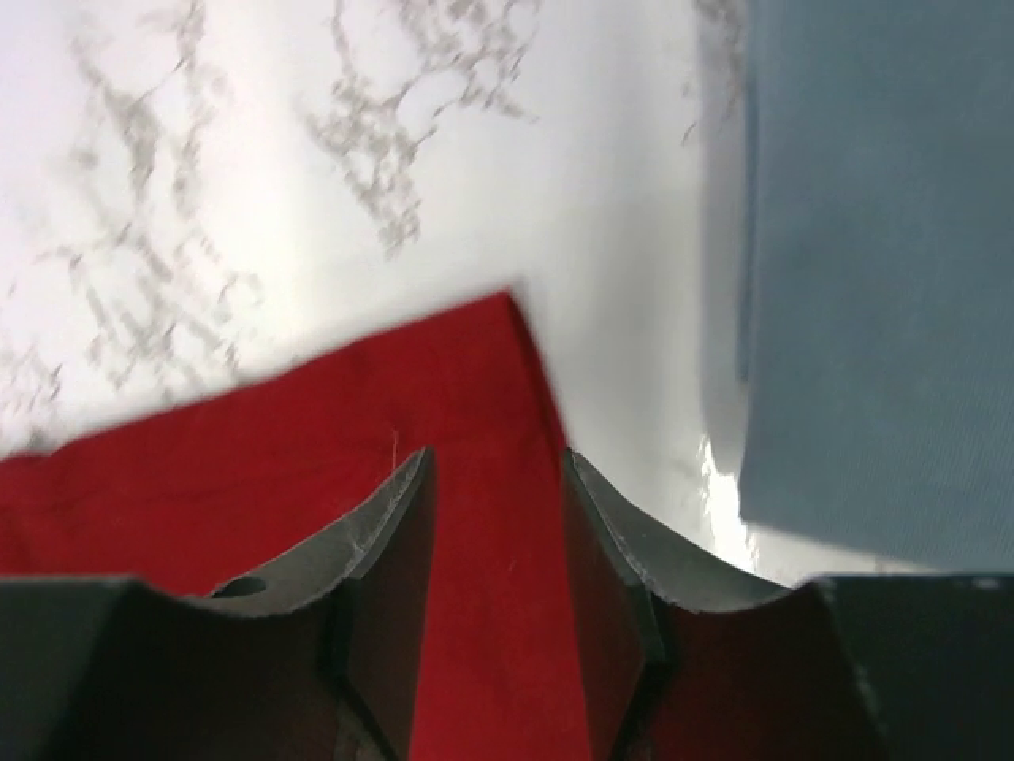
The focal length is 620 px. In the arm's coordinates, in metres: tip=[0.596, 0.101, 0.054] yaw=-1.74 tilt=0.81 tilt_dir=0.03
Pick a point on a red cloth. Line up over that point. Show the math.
Red cloth: at (181, 498)
Going straight down, the gripper lands at: (520, 445)
Offset right in the image ≈ -0.114 m
Offset up in the image ≈ -0.022 m
Image right, in the arm's axes = (cos(yaw), sin(yaw)) = (cos(-1.74), sin(-1.74)) = (-0.168, -0.986)
Image up, in the arm's axes = (-sin(yaw), cos(yaw)) = (0.986, -0.168)
Move = offset right × image right + offset up × image up = -0.114 × (-0.168, -0.986) + (-0.022) × (0.986, -0.168) = (-0.003, 0.116) m
New position = tip + move = (0.596, 0.101) + (-0.003, 0.116) = (0.593, 0.217) m
Length of the move = √((-0.003)² + 0.116²) = 0.116 m
Lined up to begin with (within 0.02 m)? 0.116 ≥ 0.02, so no
